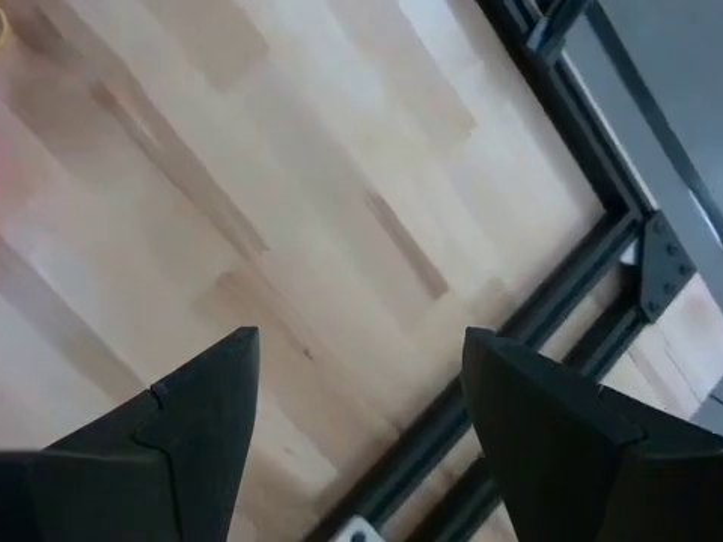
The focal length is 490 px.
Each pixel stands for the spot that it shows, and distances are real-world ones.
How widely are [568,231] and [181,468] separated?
359mm

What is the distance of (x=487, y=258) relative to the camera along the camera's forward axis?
0.342 meters

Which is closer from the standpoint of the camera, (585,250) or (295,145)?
(295,145)

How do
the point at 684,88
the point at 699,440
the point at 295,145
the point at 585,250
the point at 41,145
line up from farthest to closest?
1. the point at 684,88
2. the point at 585,250
3. the point at 295,145
4. the point at 41,145
5. the point at 699,440

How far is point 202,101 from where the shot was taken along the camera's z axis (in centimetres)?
26.6

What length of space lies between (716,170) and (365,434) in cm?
191.5

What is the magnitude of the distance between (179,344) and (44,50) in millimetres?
166

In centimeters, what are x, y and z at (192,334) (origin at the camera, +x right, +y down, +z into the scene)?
(-9.4, 3.6, 26.5)

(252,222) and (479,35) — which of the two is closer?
(252,222)

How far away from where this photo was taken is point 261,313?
281mm

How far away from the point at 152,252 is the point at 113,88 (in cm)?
8.9

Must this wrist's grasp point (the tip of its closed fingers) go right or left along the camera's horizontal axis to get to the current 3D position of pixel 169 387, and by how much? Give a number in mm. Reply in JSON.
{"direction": "left", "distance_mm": 31}

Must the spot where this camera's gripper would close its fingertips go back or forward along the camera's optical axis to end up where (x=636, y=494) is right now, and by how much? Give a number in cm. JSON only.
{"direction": "back", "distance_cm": 4.9}

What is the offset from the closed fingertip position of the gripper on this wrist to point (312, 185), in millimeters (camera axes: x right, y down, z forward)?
(-32, -69, 183)

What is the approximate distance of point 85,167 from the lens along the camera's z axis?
243 mm

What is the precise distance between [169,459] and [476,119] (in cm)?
32.3

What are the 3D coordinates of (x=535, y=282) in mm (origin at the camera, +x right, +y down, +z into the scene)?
(123, 8, 358)

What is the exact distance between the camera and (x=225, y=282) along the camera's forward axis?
272mm

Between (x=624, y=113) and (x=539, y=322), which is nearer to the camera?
(x=539, y=322)

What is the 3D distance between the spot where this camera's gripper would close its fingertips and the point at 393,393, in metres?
0.214

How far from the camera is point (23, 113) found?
23.1cm

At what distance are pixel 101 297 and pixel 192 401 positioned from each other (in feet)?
0.691

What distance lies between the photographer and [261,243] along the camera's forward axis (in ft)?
0.920

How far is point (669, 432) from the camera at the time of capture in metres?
0.066

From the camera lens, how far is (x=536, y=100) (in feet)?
1.169

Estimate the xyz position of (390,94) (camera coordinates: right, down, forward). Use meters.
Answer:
(0.018, -0.112, 0.312)

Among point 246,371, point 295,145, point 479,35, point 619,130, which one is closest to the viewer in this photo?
point 246,371
